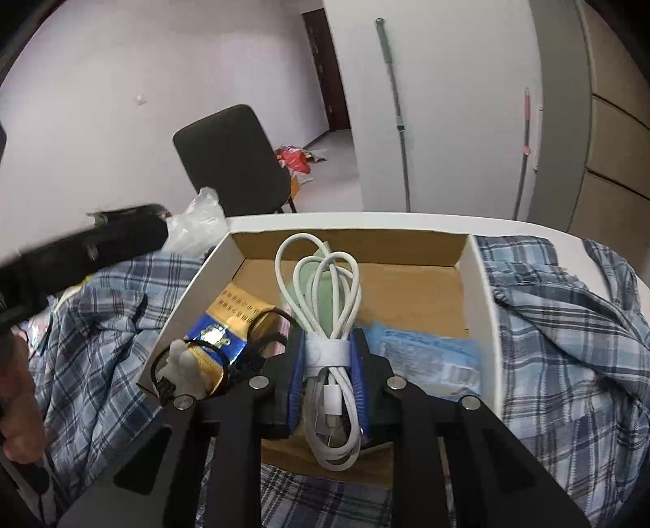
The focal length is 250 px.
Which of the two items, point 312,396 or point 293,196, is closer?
point 312,396

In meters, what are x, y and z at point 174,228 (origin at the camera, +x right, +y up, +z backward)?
(-0.207, 0.060, -0.299)

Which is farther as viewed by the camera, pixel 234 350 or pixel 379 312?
pixel 379 312

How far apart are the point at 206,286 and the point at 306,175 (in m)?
2.438

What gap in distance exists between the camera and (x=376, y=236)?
0.212 m

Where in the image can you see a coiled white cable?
[320, 312]

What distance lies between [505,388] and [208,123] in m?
1.026

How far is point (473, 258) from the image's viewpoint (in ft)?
0.552

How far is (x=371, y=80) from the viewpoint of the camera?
34.35 inches

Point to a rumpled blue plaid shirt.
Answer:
[569, 325]

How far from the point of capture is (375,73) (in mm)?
841

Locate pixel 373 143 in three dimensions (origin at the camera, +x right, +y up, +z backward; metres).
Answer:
(0.247, 0.631, -1.103)

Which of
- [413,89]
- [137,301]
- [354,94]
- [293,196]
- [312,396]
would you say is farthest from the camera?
[293,196]

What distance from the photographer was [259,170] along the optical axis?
3.084 feet

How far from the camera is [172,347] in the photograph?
0.126 meters

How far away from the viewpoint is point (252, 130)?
81.7 cm

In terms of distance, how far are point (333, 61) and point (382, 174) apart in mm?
2982

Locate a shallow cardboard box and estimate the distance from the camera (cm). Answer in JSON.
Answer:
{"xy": [483, 308], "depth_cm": 14.2}

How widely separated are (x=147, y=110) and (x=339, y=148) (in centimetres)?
232.1

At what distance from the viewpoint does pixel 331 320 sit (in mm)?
130
